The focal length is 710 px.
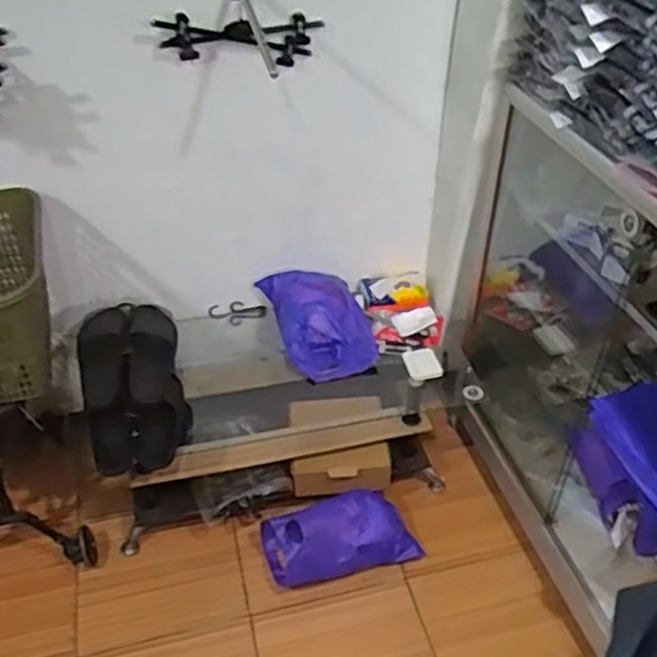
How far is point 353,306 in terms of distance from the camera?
1.930m

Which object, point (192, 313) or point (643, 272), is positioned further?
point (192, 313)

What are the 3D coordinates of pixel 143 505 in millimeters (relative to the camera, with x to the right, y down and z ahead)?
(-458, 441, 1772)

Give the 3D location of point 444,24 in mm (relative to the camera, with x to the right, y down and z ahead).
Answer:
(278, -721, 1742)

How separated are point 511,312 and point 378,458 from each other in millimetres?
562

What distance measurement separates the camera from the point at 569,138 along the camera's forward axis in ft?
4.549

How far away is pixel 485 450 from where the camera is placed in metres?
1.963

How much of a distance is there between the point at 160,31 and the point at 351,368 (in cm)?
86.5

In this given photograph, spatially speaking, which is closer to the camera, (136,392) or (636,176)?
(636,176)

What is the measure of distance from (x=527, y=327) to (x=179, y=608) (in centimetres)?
116.4

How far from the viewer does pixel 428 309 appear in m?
1.905

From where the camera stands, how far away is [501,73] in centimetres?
159.0

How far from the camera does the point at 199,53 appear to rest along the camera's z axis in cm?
155.8

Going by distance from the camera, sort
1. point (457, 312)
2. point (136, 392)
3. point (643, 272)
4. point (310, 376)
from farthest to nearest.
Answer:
point (457, 312), point (310, 376), point (136, 392), point (643, 272)

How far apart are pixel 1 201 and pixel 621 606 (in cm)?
150.8

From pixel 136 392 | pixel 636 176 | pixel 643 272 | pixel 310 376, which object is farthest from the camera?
pixel 310 376

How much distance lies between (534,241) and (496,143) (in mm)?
593

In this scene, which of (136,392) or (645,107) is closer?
(645,107)

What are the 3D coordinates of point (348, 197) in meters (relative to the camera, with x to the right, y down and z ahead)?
(0.054, -0.338, 1.888)

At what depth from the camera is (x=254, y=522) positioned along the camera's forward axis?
1.866 m

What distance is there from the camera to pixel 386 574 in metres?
1.759

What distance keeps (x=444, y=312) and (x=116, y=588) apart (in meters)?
1.126

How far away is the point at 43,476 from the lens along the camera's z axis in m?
1.930
